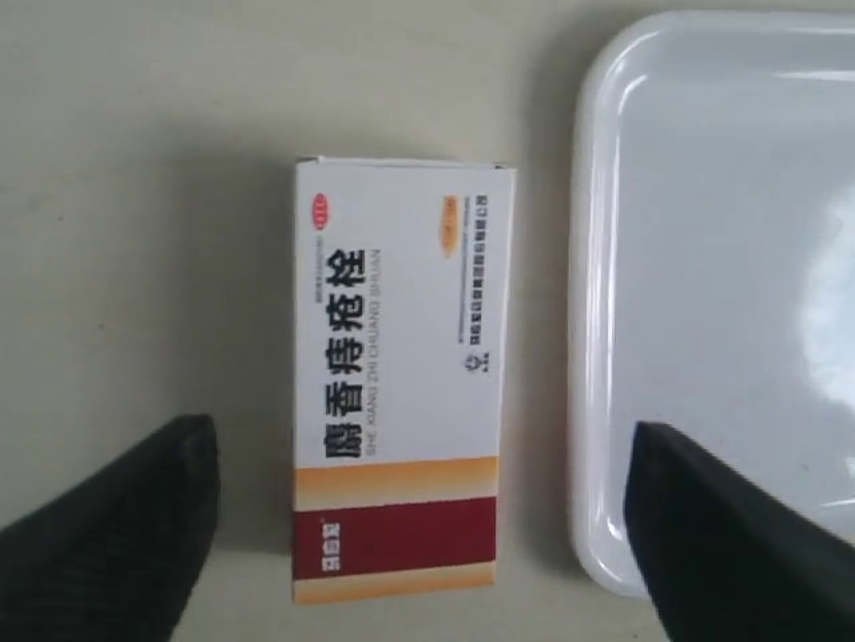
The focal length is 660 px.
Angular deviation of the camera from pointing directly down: 18°
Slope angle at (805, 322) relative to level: 0°
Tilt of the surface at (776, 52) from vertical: 53°
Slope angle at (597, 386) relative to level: 35°
